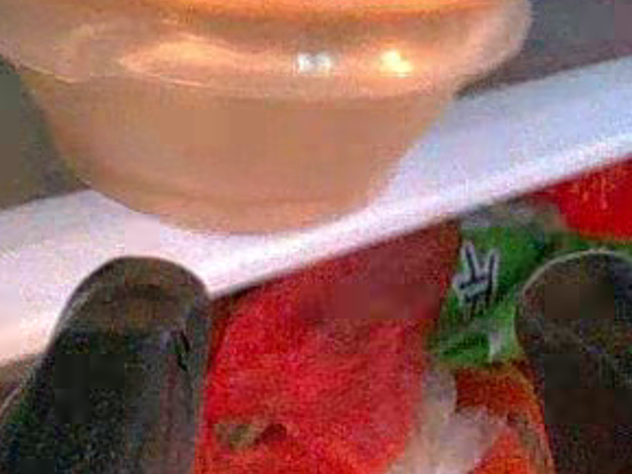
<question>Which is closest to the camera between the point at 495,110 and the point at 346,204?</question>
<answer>The point at 346,204</answer>
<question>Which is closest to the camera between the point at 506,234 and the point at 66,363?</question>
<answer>The point at 66,363</answer>
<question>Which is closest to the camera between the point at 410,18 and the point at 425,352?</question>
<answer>The point at 410,18</answer>
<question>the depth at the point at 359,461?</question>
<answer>32.7 cm</answer>
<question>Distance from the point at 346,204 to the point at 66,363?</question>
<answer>12.8 cm</answer>
